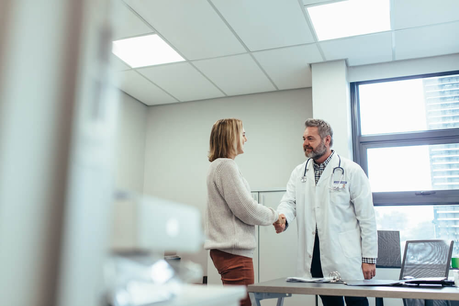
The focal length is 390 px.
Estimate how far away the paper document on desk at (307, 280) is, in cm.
160.7
